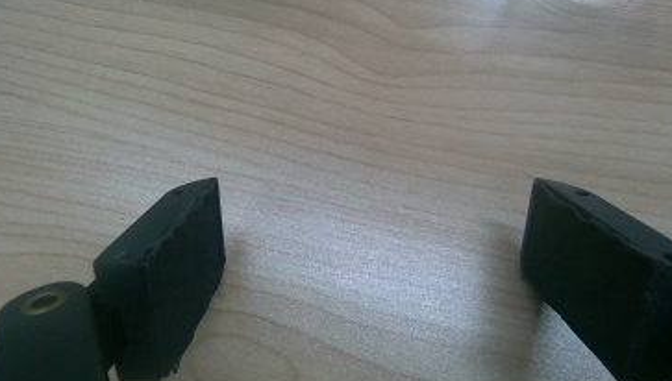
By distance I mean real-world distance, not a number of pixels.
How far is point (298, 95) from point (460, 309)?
0.262 ft

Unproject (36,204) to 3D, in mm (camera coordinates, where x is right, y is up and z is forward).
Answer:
(-84, -4, 113)

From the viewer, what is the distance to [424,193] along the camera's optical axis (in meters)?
0.113

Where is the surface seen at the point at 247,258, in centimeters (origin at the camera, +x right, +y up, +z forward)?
(-2.3, -1.8, 10.5)

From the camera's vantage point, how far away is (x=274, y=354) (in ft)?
0.311

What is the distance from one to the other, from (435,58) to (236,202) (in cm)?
8.3

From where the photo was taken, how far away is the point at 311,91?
13.0 cm

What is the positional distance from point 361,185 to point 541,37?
8.9 cm

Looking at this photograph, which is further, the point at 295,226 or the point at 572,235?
the point at 295,226

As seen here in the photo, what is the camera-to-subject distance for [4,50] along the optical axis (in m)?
0.141

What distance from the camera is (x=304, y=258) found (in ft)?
0.345

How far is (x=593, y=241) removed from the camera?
69 mm

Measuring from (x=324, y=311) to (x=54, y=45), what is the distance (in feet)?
0.440

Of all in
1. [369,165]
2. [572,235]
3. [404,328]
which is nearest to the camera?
[572,235]

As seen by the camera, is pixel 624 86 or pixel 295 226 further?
pixel 624 86

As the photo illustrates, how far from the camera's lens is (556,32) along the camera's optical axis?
0.142m

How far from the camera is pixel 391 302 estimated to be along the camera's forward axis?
100 millimetres

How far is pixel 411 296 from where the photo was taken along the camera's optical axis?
10.0 centimetres

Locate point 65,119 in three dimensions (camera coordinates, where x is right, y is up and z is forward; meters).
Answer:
(-0.086, 0.023, 0.126)

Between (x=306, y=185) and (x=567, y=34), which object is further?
(x=567, y=34)

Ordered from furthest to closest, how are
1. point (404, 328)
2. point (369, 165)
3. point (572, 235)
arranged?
point (369, 165), point (404, 328), point (572, 235)

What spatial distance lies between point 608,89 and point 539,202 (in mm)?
75

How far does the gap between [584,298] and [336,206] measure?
0.062 meters
